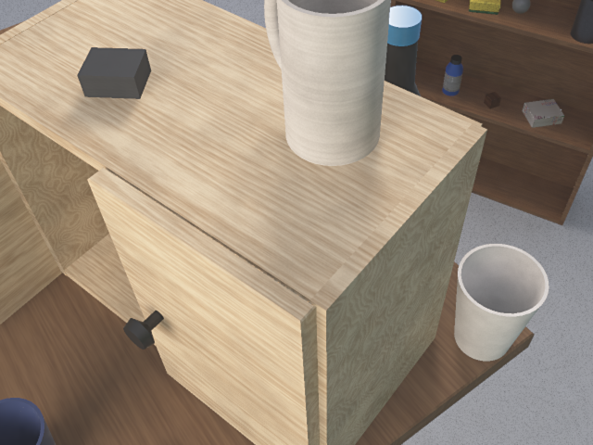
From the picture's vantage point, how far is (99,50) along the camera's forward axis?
48.8cm

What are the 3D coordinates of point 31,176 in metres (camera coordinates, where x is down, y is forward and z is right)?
(-0.044, 0.623, -0.255)

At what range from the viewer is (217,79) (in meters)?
0.493

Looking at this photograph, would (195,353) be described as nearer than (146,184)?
No

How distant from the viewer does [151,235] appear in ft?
1.373

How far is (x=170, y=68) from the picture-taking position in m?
0.504

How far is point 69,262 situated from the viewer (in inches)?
28.51

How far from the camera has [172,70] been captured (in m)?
0.502

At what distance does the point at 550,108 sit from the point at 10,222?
5.012 ft

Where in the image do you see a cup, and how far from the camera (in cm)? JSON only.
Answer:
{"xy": [499, 291], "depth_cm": 64.5}

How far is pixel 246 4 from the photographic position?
277.1 centimetres

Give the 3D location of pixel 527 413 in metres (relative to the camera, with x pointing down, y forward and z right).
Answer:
(0.461, 1.570, 0.560)

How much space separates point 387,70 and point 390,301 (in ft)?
0.641

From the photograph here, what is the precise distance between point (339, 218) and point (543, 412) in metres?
1.381

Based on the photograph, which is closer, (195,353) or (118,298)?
(195,353)

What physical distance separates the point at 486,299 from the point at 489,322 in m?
0.088

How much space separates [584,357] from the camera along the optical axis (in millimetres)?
1658

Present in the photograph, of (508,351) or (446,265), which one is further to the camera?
(508,351)
